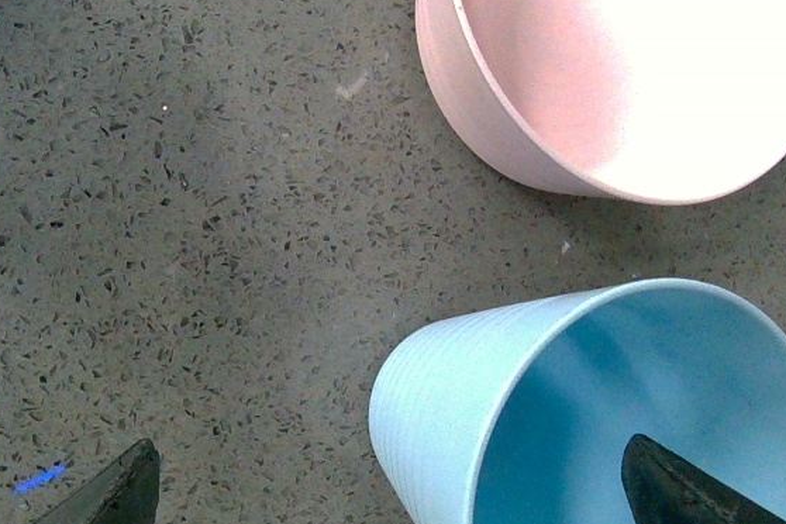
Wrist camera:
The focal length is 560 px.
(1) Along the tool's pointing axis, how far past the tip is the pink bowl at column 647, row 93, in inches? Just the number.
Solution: 4.6
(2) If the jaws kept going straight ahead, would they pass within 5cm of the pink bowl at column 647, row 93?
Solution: no
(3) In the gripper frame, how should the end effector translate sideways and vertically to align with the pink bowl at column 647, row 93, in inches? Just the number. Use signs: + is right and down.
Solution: [3.5, -1.8]
